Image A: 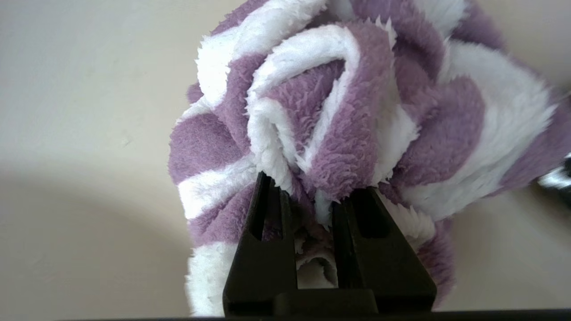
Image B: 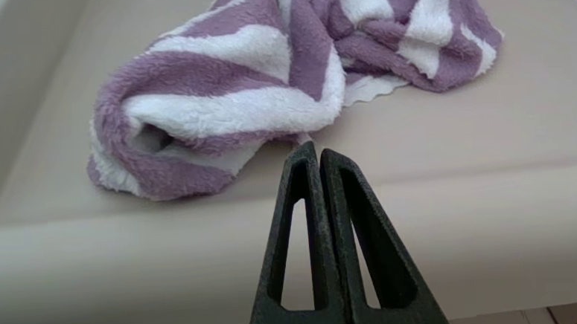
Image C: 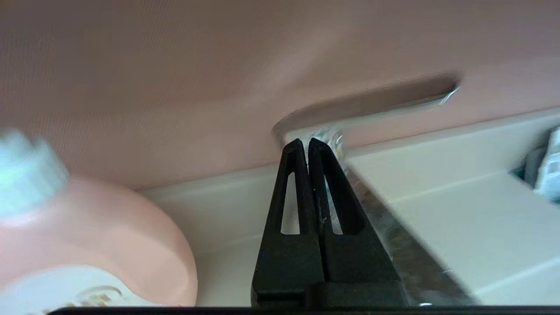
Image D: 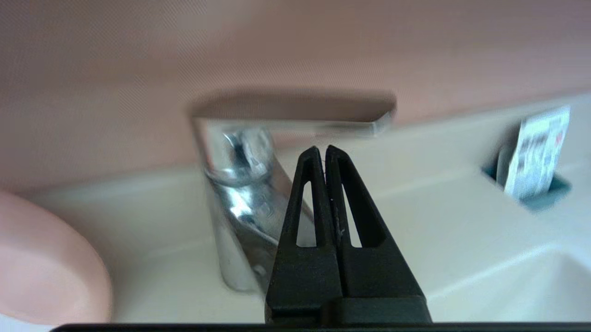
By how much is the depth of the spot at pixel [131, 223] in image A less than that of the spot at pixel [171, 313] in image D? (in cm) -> 5.8 cm
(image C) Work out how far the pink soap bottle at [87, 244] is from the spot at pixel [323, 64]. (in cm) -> 19.3 cm
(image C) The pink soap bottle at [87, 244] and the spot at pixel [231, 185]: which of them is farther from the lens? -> The spot at pixel [231, 185]
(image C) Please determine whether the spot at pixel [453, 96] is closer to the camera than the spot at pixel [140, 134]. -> No
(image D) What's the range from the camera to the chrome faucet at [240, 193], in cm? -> 16.1 cm
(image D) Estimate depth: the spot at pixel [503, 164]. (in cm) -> 35.3 cm
